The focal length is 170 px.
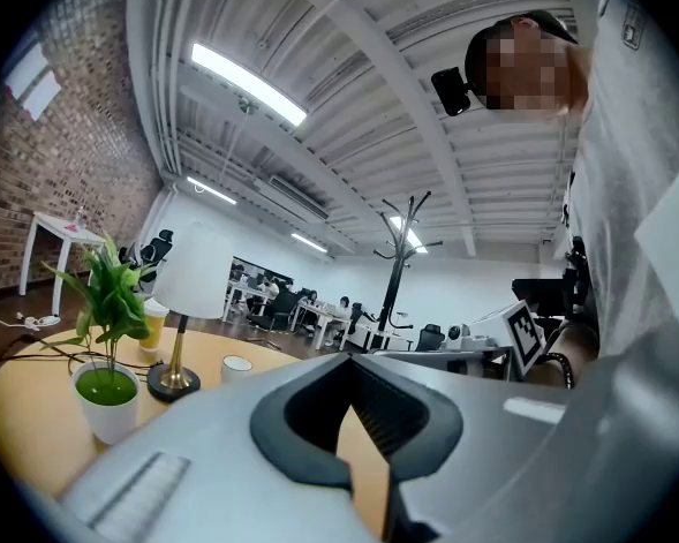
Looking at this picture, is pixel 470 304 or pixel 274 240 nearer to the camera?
pixel 470 304

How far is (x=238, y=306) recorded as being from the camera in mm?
4105

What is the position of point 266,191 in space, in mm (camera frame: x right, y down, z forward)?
(-1512, -1639, 3290)

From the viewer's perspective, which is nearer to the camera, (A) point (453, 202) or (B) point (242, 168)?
(A) point (453, 202)

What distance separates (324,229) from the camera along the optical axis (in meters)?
4.937

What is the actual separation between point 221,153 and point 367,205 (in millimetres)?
3104

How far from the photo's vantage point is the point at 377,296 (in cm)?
452.7

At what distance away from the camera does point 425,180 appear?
7.242 feet

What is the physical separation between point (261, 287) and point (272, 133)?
2.994 m

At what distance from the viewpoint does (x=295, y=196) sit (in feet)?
10.661

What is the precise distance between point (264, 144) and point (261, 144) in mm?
587

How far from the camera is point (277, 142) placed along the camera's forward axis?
1.982m

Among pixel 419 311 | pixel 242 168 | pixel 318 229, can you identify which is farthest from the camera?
pixel 318 229

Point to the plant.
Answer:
(105, 374)

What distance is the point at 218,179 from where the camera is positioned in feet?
12.619

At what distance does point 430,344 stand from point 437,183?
2.905 m

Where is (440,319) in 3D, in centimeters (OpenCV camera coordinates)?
(215.5, 104.8, 333.4)

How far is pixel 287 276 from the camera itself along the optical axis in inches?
217.18
